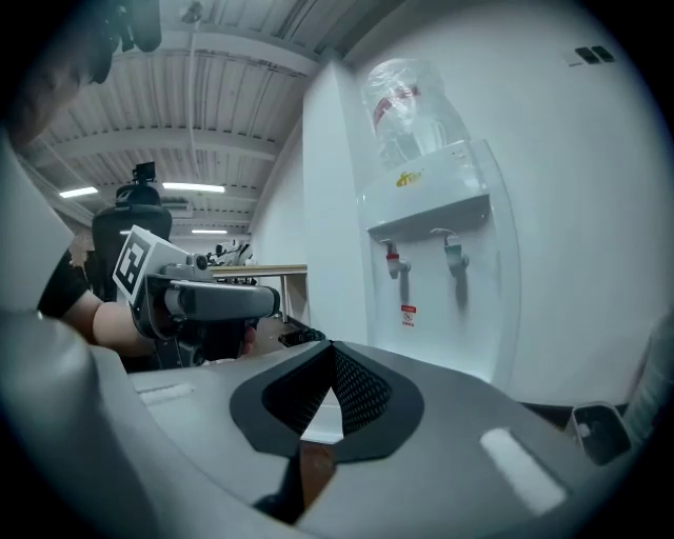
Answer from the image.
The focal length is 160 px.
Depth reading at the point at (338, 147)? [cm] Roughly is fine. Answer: roughly 76 centimeters
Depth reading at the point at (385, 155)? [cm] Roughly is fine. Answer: roughly 36 centimeters
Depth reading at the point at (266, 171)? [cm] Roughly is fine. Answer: roughly 292 centimeters
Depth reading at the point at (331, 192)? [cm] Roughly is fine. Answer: roughly 83 centimeters
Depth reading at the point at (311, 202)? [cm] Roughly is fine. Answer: roughly 102 centimeters
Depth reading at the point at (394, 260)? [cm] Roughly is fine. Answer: roughly 29 centimeters
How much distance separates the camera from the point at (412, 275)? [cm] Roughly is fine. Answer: roughly 31 centimeters
